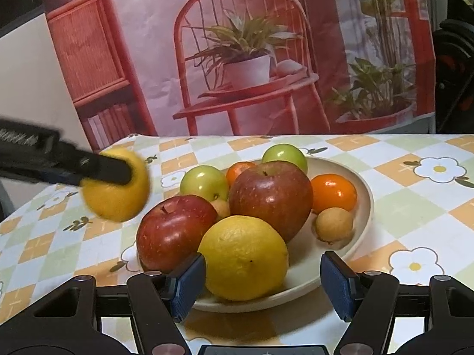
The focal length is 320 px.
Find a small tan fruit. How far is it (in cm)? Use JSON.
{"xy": [333, 225], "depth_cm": 22.6}
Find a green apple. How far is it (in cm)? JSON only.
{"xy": [283, 152], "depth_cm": 29.9}
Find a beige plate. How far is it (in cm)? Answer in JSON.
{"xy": [305, 248], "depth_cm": 23.9}
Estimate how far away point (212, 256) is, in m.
0.17
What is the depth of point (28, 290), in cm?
26.2
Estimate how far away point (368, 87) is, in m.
1.03
